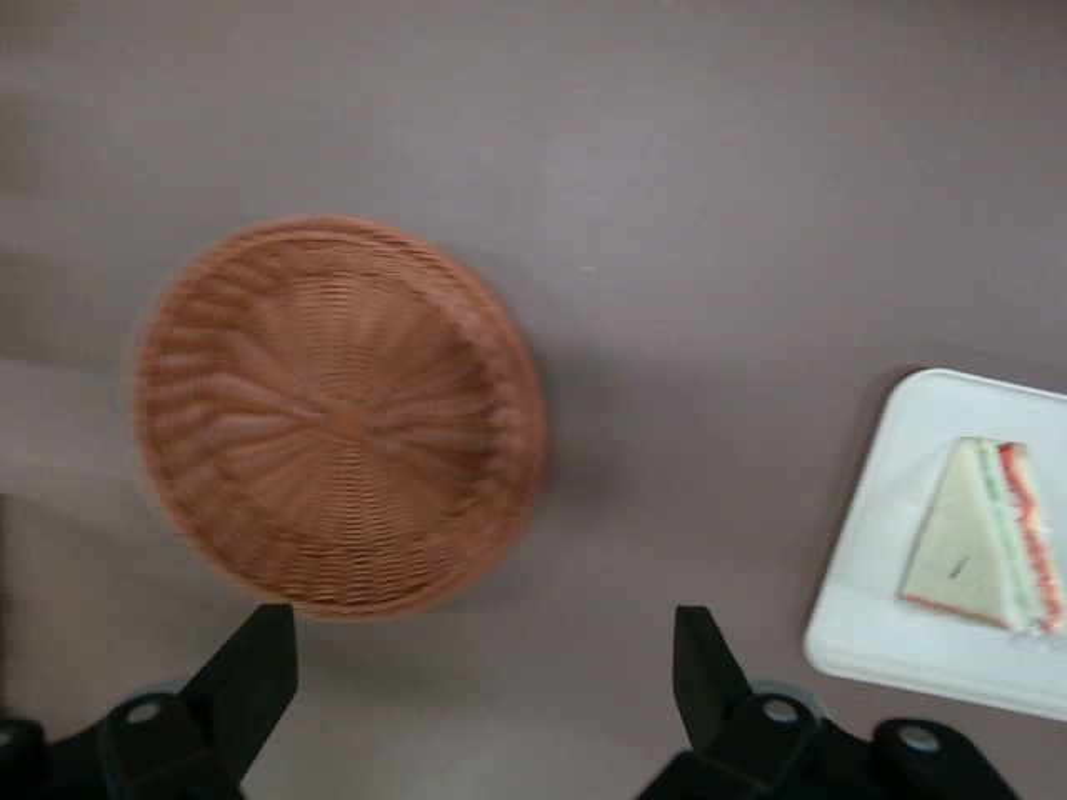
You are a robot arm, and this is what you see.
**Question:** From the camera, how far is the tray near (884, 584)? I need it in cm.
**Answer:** About 51.9 cm from the camera.

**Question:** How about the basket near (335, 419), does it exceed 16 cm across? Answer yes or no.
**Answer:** Yes.

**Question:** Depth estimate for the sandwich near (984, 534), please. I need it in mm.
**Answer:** Looks like 508 mm.

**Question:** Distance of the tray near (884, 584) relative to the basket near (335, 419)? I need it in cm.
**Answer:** roughly 45.3 cm

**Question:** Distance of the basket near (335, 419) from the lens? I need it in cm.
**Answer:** It's about 48.7 cm away.

